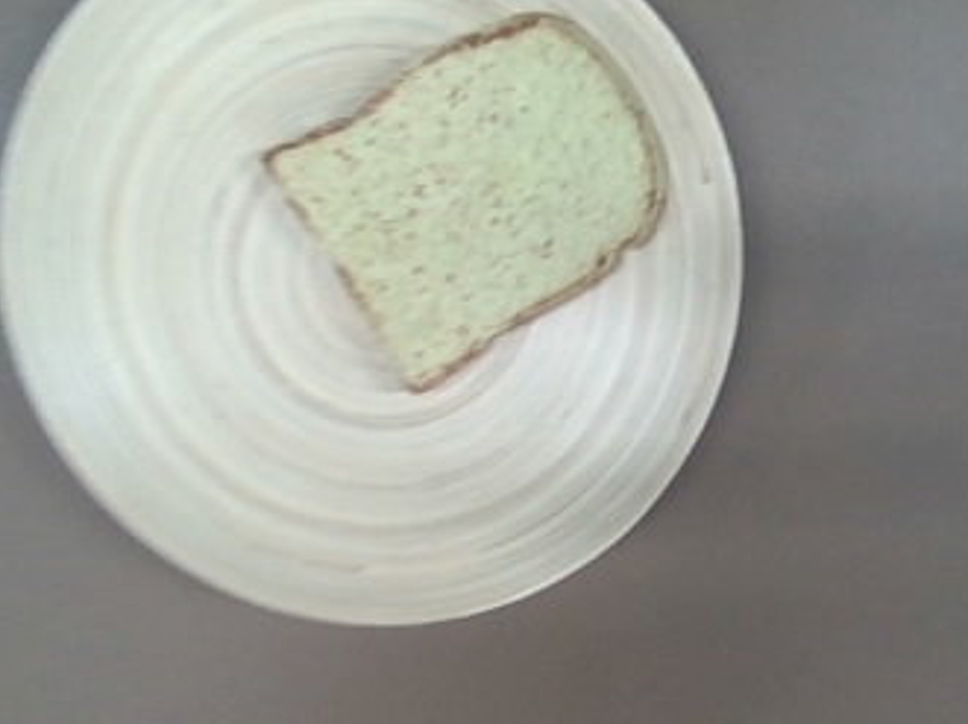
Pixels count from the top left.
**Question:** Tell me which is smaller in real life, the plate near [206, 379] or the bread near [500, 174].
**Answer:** The bread

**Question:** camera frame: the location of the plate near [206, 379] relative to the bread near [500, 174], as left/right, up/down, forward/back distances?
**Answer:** Left by 0.128 metres; down by 0.080 metres; forward by 0.026 metres

